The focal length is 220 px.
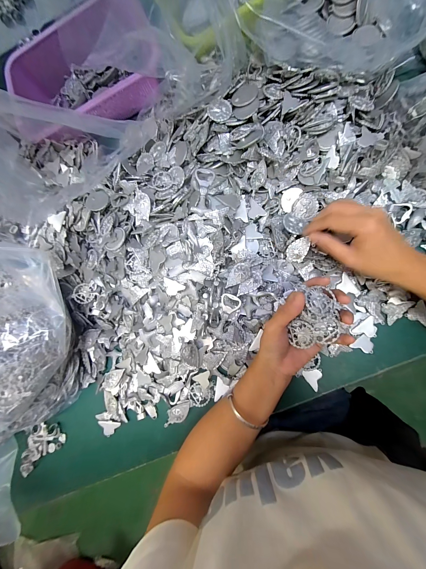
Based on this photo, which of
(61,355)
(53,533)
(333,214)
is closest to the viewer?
(333,214)

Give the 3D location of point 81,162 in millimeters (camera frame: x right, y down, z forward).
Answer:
(-239, -222, 407)

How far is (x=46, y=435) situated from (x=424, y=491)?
0.53 metres

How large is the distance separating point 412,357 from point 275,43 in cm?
49.1

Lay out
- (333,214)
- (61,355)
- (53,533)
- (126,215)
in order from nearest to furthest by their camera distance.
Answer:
(333,214), (61,355), (126,215), (53,533)

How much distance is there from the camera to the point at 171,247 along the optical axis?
0.34 m

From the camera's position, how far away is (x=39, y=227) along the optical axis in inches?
16.18

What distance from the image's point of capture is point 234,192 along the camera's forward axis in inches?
13.30

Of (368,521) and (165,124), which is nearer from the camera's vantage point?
(368,521)

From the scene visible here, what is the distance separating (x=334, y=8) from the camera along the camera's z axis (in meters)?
0.33

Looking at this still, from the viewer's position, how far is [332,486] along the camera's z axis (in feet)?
0.68

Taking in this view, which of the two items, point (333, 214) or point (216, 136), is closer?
point (333, 214)

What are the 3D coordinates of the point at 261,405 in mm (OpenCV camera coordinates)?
(63, 157, 290)

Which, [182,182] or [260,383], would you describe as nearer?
[260,383]

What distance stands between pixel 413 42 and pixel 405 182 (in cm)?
15.5

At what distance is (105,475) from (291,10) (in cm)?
80.3

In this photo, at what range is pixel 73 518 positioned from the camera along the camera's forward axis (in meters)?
1.07

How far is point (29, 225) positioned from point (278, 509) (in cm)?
54.5

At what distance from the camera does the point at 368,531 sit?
0.17 meters

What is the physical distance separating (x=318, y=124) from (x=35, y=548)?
1.93 meters

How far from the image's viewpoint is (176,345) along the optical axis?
1.097 ft

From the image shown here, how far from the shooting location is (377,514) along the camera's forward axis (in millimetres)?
178

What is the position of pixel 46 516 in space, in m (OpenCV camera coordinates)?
(-0.798, 1.107, 1.071)
